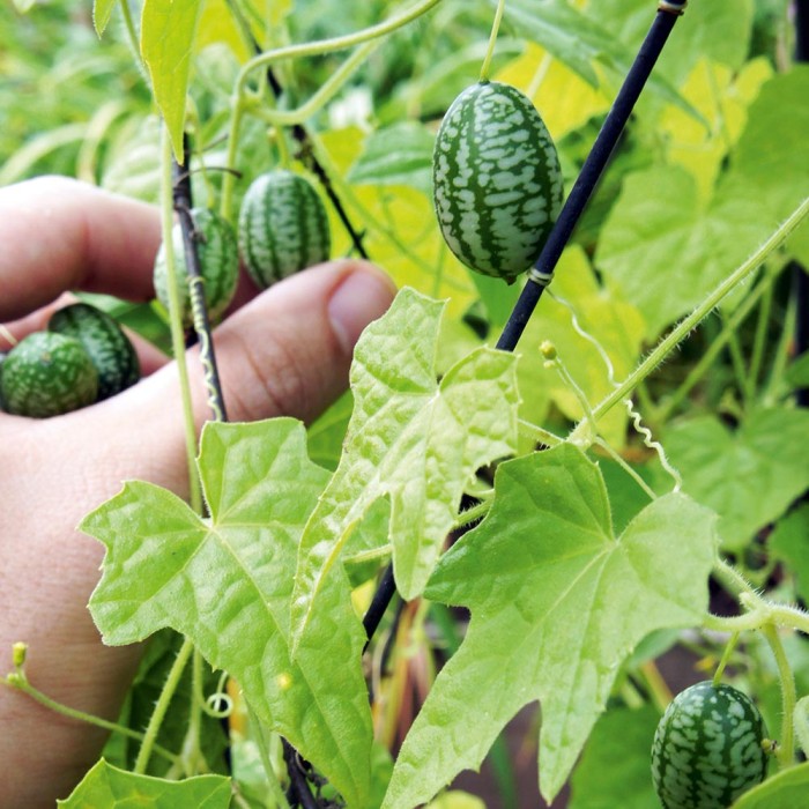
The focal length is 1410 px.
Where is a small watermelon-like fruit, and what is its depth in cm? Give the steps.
Position in the image: (495, 180)
Edge pixels: (490, 81), (502, 277)
Size in the image = √((502 - 490)² + (277 - 81)²) = 196 px
Real size ≈ 3.4 cm
Depth = focal length × real size / size in the image = 1410 × 3.4 / 196 = 24.5 cm
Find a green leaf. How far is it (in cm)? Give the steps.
Position in the image: (240, 588)
Edge pixels: (150, 484), (362, 803)
Size in the image = √((362 - 150)² + (803 - 484)²) = 383 px
Real size ≈ 7.1 cm
Depth = focal length × real size / size in the image = 1410 × 7.1 / 383 = 26.1 cm
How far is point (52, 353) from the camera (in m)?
0.313
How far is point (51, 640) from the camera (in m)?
0.289
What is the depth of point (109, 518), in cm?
26.2
